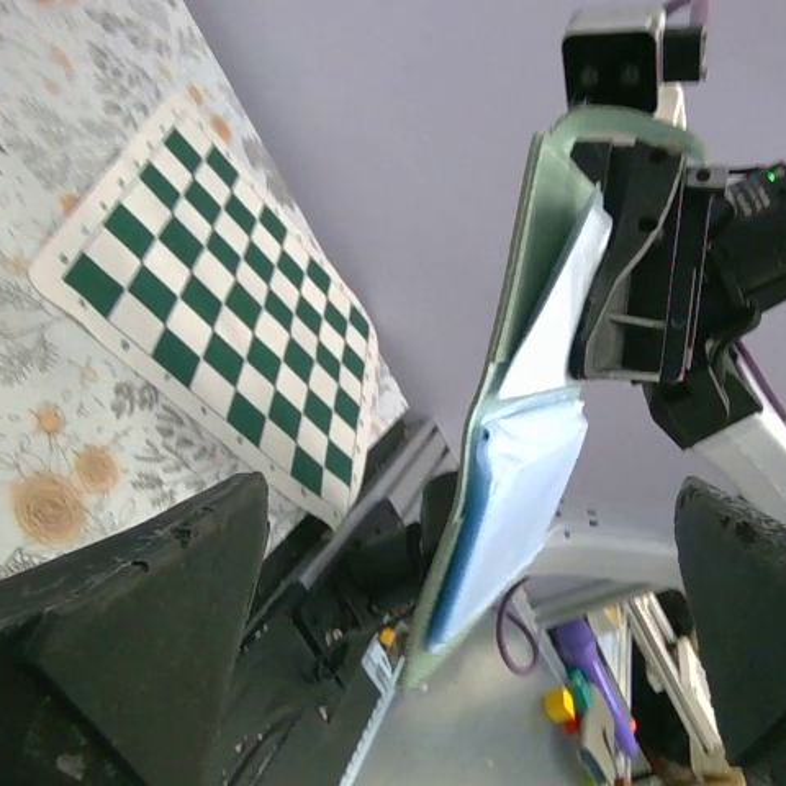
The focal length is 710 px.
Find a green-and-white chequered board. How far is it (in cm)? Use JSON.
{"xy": [179, 266], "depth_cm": 56.1}
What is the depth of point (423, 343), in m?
0.87
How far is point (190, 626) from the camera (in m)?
0.11
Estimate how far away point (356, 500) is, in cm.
66.0
